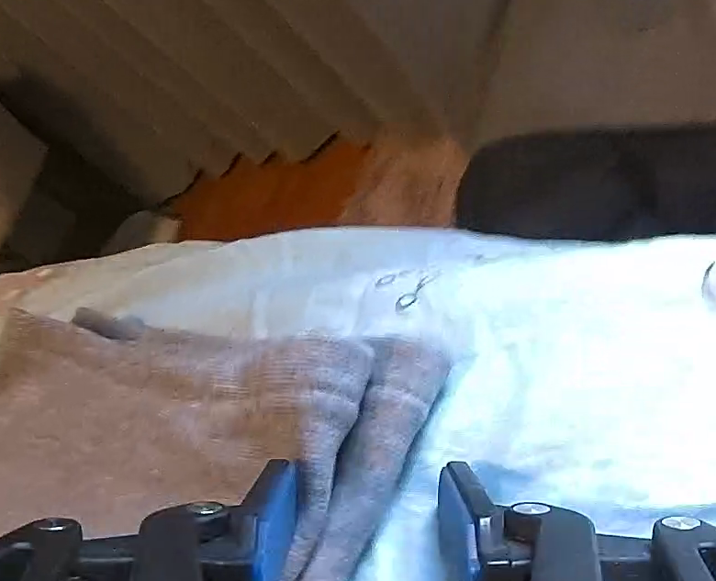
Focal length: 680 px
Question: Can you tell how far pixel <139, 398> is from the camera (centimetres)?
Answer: 21.3 centimetres.

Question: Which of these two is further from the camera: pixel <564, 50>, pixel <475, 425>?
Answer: Pixel <564, 50>.

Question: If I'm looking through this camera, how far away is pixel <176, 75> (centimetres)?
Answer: 116.5 centimetres.

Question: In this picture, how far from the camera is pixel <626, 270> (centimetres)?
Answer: 16.7 centimetres.

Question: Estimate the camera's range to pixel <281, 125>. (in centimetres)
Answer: 119.4 centimetres.

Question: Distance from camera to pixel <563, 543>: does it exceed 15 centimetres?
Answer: No.

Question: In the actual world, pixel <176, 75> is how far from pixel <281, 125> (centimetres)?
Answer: 21.2 centimetres.

